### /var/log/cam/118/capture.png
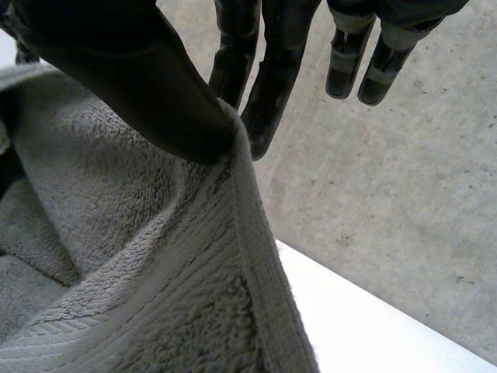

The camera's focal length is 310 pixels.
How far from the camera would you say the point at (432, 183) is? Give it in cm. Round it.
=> 56 cm.
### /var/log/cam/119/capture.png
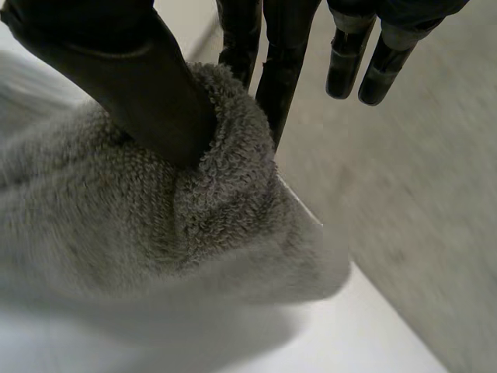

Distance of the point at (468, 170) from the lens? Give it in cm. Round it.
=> 51 cm.
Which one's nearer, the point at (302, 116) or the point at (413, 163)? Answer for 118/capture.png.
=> The point at (413, 163).
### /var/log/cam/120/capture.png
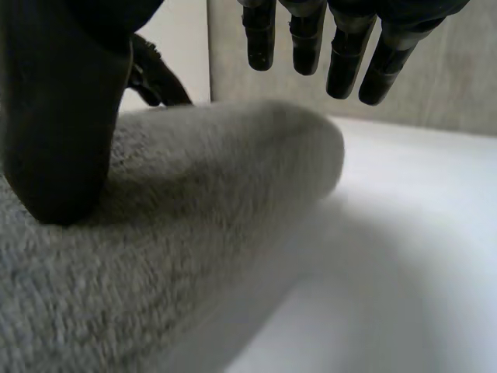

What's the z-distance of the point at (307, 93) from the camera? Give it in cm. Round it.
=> 69 cm.
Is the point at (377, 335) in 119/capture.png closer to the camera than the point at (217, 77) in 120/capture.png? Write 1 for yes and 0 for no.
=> 1
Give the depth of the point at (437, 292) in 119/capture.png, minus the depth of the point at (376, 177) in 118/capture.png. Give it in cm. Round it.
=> -8 cm.
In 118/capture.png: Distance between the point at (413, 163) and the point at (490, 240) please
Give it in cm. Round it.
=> 18 cm.
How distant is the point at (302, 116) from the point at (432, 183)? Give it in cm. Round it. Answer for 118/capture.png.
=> 29 cm.
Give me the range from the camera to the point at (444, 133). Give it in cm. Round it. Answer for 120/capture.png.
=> 51 cm.
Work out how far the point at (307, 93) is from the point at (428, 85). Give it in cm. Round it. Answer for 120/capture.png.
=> 24 cm.
